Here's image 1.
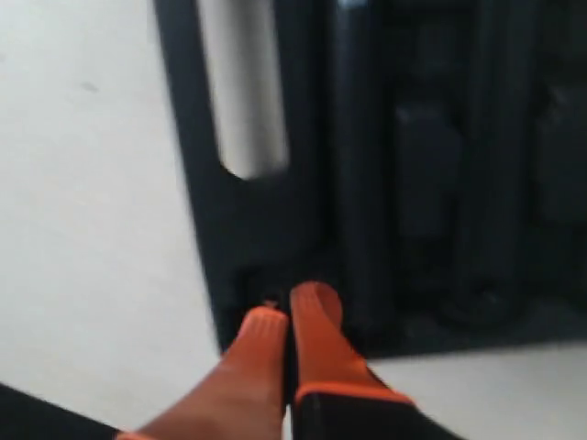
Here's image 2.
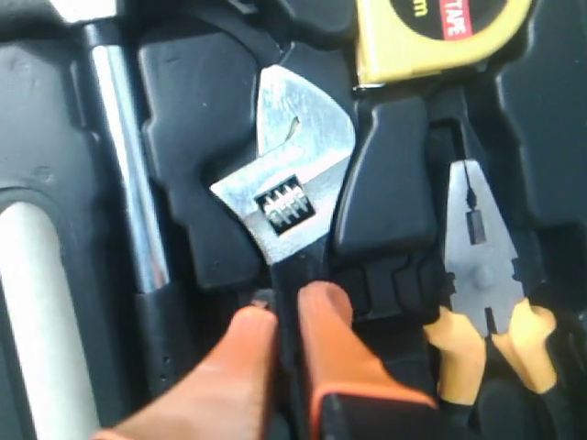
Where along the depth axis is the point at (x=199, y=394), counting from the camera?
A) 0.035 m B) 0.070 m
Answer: B) 0.070 m
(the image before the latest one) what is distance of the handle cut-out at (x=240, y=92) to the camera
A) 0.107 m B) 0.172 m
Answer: B) 0.172 m
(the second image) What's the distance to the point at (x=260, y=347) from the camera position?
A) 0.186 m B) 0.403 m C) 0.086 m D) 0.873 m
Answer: C) 0.086 m
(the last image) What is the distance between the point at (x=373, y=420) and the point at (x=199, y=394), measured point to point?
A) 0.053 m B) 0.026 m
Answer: B) 0.026 m
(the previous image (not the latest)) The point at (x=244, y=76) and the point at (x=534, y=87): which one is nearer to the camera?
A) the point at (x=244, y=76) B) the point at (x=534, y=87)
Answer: B) the point at (x=534, y=87)
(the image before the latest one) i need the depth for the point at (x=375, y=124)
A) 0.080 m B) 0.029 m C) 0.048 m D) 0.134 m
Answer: D) 0.134 m
